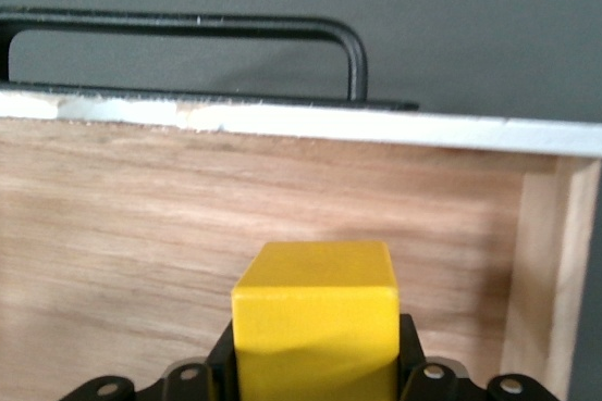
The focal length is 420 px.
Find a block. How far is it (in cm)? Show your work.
Pixel: (315, 304)
Edges: (234, 339), (398, 337)
Size in the image = √((398 - 234)² + (339 - 337)²) = 164 px
Real size ≈ 4.9 cm
Depth = focal length × real size / size in the image = 420 × 4.9 / 164 = 12.5 cm
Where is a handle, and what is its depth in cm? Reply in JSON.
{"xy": [8, 22], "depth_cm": 17.0}
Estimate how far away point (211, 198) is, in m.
0.21
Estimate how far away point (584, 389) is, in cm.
32.3
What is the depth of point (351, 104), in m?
0.14
